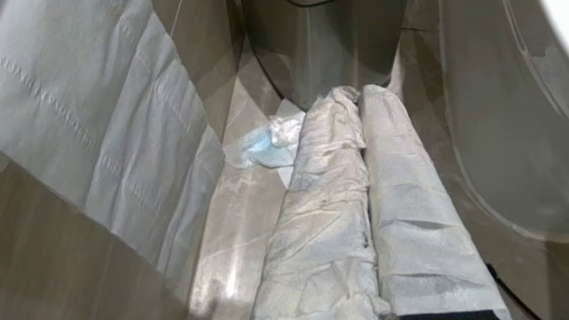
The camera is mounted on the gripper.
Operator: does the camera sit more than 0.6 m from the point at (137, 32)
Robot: no
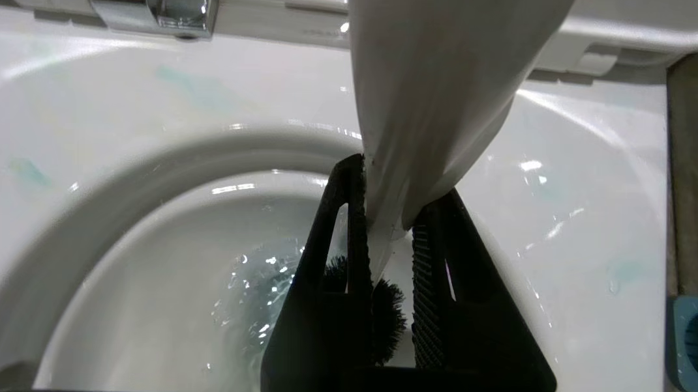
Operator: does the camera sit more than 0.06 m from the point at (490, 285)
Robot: yes
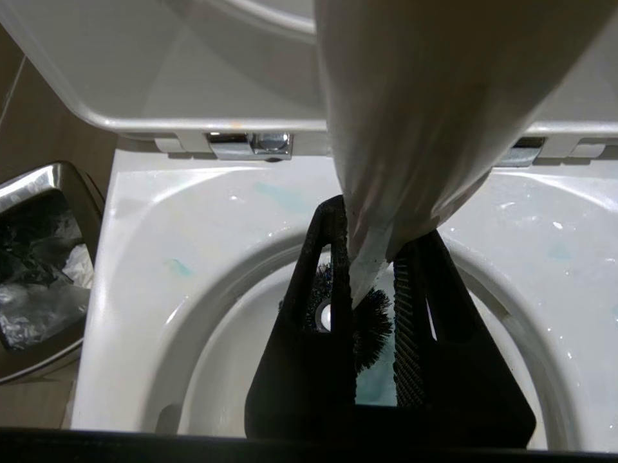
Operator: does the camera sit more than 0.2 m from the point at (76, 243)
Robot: yes
